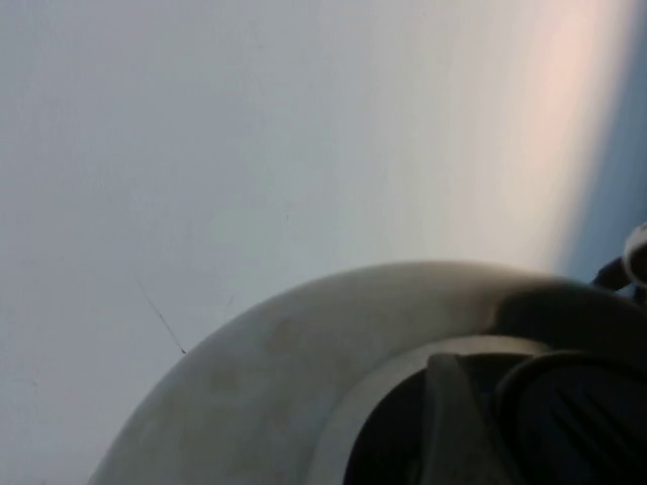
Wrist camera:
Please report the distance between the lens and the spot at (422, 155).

Approximately 0.608 m

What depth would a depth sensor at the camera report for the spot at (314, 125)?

Approximately 0.527 m

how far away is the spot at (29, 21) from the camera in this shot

Approximately 0.354 m

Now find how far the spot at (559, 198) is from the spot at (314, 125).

Approximately 0.363 m

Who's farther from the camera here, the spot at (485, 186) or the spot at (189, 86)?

The spot at (485, 186)

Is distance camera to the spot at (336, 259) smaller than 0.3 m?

No

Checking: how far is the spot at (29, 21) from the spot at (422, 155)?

Approximately 0.371 m

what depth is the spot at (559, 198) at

Approximately 0.738 m

